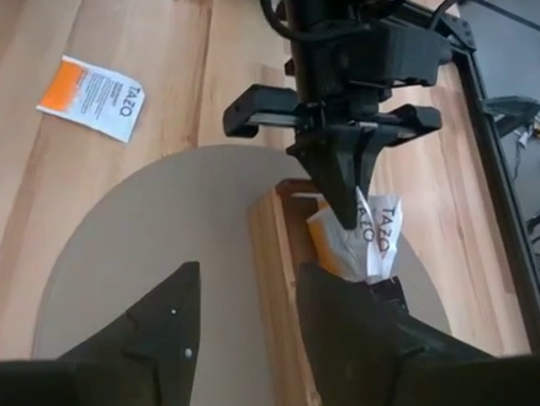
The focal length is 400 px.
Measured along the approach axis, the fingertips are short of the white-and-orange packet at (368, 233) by 17.9 cm.
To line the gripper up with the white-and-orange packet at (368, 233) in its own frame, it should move 10.2 cm to the right and 6.6 cm down.
